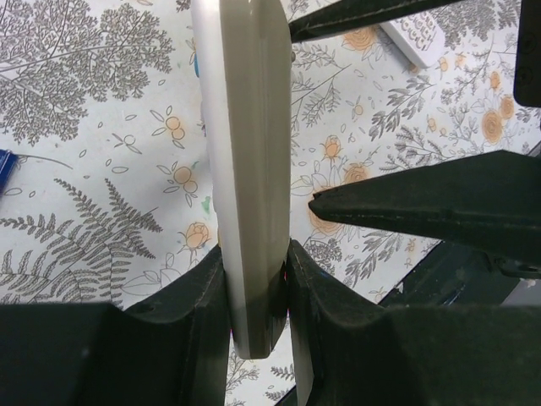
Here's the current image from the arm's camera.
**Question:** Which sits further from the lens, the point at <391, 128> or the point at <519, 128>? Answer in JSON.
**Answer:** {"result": "point at <519, 128>"}

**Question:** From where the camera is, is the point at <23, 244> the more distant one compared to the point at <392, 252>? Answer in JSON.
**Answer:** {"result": false}

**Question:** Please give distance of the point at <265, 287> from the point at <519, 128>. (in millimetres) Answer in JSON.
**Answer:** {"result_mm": 467}

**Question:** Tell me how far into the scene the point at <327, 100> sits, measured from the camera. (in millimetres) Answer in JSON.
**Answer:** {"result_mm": 287}

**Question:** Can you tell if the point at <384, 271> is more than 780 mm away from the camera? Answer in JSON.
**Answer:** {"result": false}

